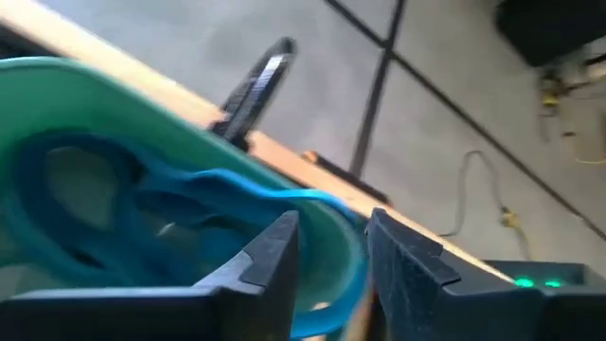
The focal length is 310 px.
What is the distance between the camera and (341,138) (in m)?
1.37

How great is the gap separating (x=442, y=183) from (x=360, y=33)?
92.6 cm

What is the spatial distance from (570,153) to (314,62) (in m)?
2.85

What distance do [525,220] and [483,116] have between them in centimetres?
78.0

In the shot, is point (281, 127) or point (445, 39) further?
point (445, 39)

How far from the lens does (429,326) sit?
0.06 metres

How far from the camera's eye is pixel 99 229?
0.13 m

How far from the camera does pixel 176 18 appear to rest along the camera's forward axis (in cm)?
108.0

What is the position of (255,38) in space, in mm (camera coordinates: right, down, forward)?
(-218, -537, 1239)

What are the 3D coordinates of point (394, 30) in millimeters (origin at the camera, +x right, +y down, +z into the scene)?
(492, -810, 1766)

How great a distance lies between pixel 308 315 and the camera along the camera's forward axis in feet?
0.47

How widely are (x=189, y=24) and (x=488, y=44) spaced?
2303mm

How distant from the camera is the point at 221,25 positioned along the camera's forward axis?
3.842ft

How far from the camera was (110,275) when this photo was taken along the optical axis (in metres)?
0.13

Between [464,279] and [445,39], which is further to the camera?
[445,39]

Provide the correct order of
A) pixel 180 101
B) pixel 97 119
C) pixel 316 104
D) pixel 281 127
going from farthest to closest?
pixel 316 104, pixel 281 127, pixel 180 101, pixel 97 119

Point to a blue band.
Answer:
[245, 193]

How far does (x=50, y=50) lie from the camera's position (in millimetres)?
131
